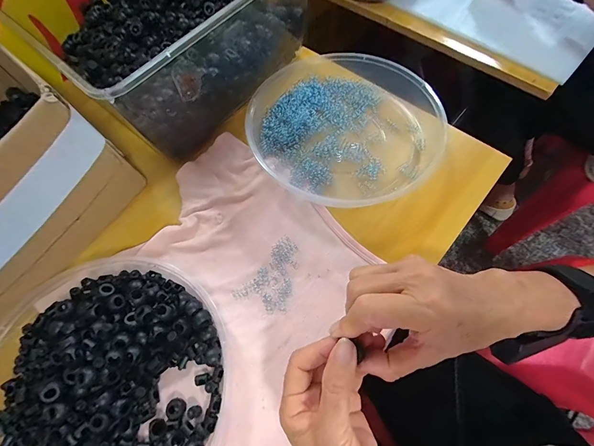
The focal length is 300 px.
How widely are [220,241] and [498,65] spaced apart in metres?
0.52

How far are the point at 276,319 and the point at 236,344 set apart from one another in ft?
0.15

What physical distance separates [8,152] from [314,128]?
0.30 meters

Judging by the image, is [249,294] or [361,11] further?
[361,11]

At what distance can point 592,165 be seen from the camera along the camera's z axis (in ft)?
1.91

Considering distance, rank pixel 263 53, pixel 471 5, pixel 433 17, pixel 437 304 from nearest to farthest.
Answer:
pixel 437 304, pixel 263 53, pixel 471 5, pixel 433 17

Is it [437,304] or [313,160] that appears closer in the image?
[437,304]

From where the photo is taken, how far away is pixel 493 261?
863 millimetres

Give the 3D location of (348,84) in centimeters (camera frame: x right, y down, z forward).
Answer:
(7.3, -19.5, 43.1)

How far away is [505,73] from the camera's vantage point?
488 millimetres

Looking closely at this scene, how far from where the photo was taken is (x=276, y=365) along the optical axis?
0.29 m

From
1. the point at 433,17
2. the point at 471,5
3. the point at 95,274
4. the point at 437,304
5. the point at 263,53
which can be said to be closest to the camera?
the point at 437,304

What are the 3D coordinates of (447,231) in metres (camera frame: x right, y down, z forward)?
(0.172, 0.010, 0.348)

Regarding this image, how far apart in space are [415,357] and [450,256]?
74.0 cm

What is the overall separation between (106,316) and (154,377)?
3.04 inches

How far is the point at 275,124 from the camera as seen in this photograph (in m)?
0.40

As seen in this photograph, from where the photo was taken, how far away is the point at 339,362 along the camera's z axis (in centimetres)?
21.0

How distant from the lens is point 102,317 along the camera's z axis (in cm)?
29.8

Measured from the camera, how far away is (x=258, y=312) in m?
0.32

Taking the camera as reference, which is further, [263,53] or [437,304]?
[263,53]

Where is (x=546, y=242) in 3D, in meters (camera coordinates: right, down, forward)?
(0.702, 0.056, 0.858)

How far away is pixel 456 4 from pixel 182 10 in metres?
0.48

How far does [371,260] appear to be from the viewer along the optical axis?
1.083 feet
